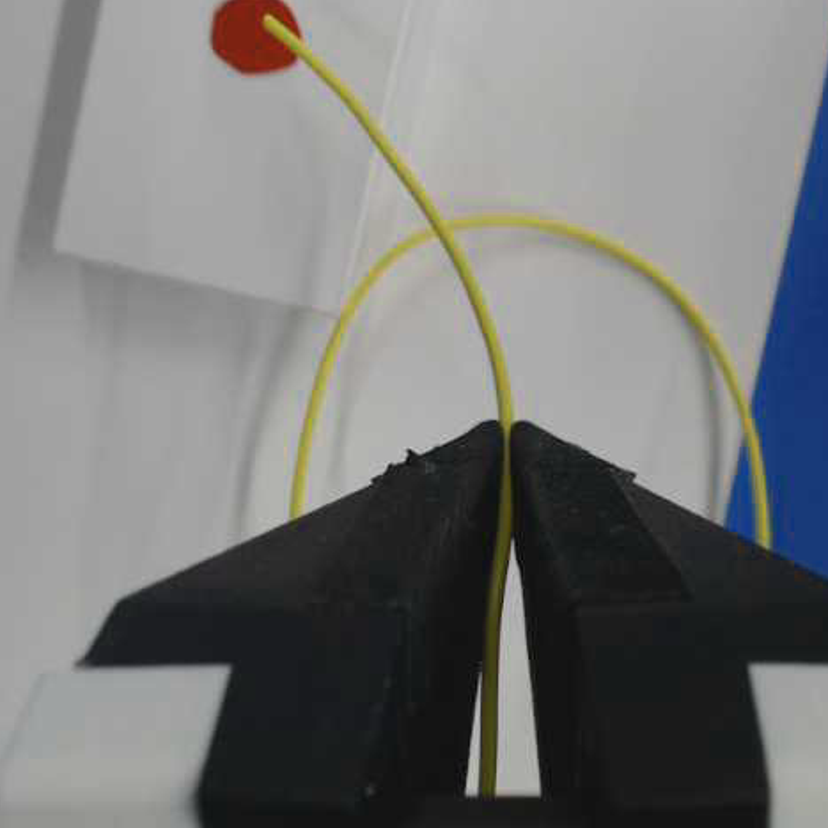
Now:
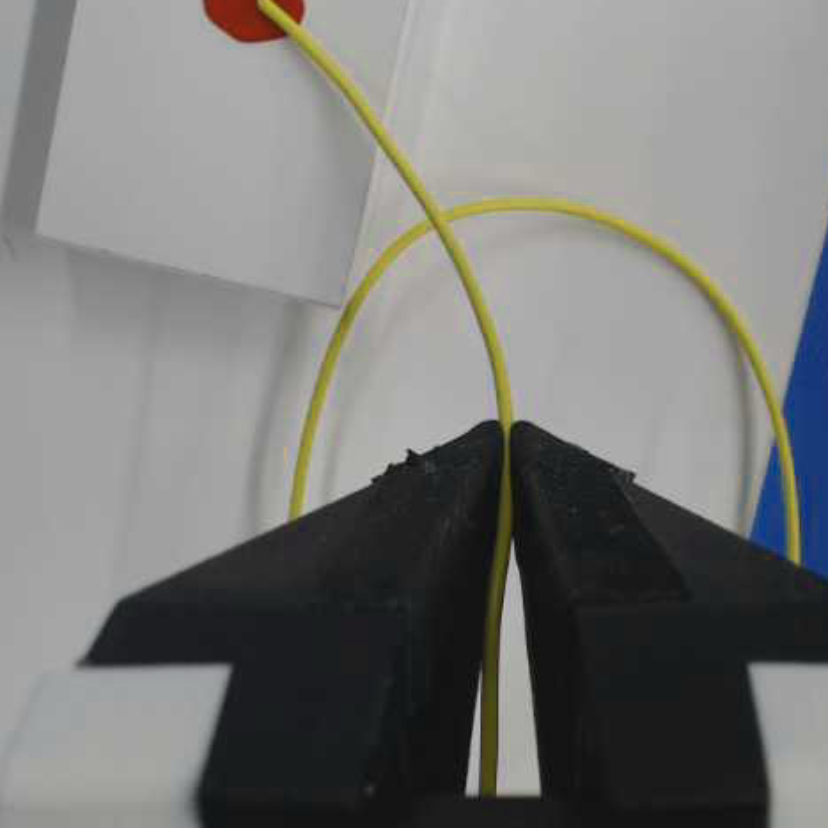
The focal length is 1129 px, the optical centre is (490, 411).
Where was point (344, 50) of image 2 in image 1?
[339, 77]
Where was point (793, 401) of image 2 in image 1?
[761, 402]
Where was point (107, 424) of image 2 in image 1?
[117, 426]
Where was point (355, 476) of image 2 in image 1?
[354, 475]
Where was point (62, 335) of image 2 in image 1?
[76, 343]
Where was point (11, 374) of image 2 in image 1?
[28, 380]
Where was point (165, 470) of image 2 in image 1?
[171, 469]
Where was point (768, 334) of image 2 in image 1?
[735, 336]
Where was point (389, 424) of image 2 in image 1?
[381, 425]
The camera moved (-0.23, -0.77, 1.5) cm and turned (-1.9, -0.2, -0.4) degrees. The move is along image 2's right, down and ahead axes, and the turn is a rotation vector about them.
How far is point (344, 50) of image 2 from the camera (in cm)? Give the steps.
Same point in image 1: (339, 77)
Lens distortion: small
Without the rotation = (339, 77) rotated by (1.9, 0.2, 0.4) degrees = (344, 35)
Parallax in y = 35 - 50 = -15 px
Pixels from centre = 35 - 411 = -376 px
Depth = (focal length × move down - pixels from centre × move ahead) / parallax = (1129 × (-0.77) - (-376) × 1.5) / (-15) = (-869.33 - (-564)) / (-15) = -305.33 / (-15) = 20.4 cm
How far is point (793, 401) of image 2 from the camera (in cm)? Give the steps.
Same point in image 1: (761, 402)
Lens distortion: small
Without the rotation = (761, 402) rotated by (1.9, 0.2, 0.4) degrees = (766, 366)
Parallax in y = 366 - 401 = -35 px
Pixels from centre = 366 - 411 = -45 px
Depth = (focal length × move down - pixels from centre × move ahead) / parallax = (1129 × (-0.77) - (-45) × 1.5) / (-35) = (-869.33 - (-67.5)) / (-35) = -801.83 / (-35) = 22.9 cm
